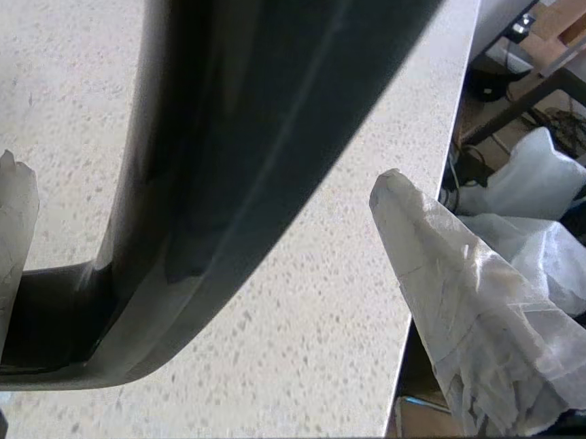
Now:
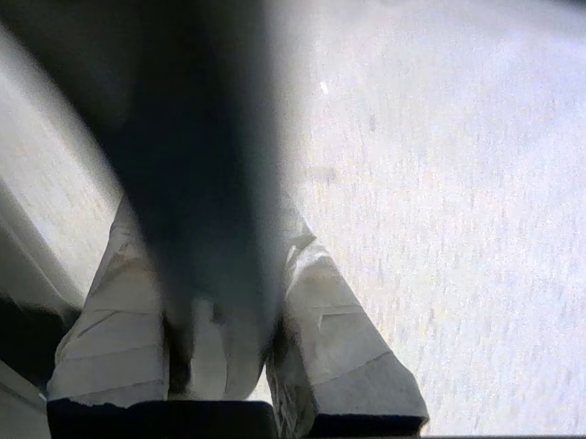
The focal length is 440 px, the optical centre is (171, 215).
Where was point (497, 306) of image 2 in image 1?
[351, 176]
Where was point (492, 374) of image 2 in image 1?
[345, 236]
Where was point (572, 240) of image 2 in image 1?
[411, 122]
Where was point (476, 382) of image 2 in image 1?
[331, 243]
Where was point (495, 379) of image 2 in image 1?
[347, 240]
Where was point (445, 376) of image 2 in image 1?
[305, 240]
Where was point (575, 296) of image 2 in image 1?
[411, 169]
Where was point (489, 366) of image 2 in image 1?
[343, 229]
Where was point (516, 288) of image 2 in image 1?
[367, 161]
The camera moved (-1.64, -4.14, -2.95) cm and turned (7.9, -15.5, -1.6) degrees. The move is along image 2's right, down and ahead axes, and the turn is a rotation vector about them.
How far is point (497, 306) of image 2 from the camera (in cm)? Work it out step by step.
Same point in image 1: (351, 176)
Lens distortion: small
Without the rotation = (351, 176) rotated by (-7.9, 15.5, 1.6) degrees = (512, 243)
Disparity in y = 243 - 306 = -63 px
Pixels from centre = 243 - 215 = 28 px
Depth = (focal length × move down - pixels from centre × move ahead) / disparity = (440 × (-4.14) - 28 × (-2.95)) / (-63) = (-1821.6 - (-82.6)) / (-63) = -1739 / (-63) = 27.6 cm
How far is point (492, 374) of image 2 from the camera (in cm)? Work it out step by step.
Same point in image 1: (345, 236)
Lens distortion: small
Without the rotation = (345, 236) rotated by (-7.9, 15.5, 1.6) degrees = (507, 314)
Disparity in y = 314 - 374 = -60 px
Pixels from centre = 314 - 215 = 99 px
Depth = (focal length × move down - pixels from centre × move ahead) / disparity = (440 × (-4.14) - 99 × (-2.95)) / (-60) = (-1821.6 - (-292.05)) / (-60) = -1529.55 / (-60) = 25.5 cm
